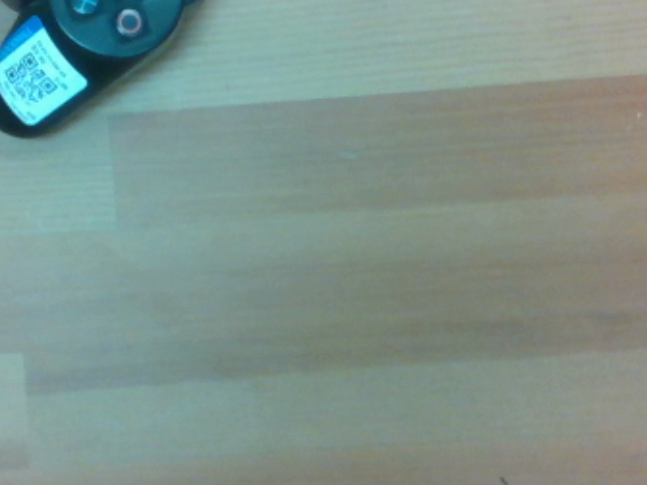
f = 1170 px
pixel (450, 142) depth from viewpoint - 44.6 centimetres.
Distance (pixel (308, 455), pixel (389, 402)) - 3.6 centimetres.
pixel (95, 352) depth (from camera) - 44.0 centimetres.
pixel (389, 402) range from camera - 44.8 centimetres.
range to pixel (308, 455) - 44.7 centimetres.
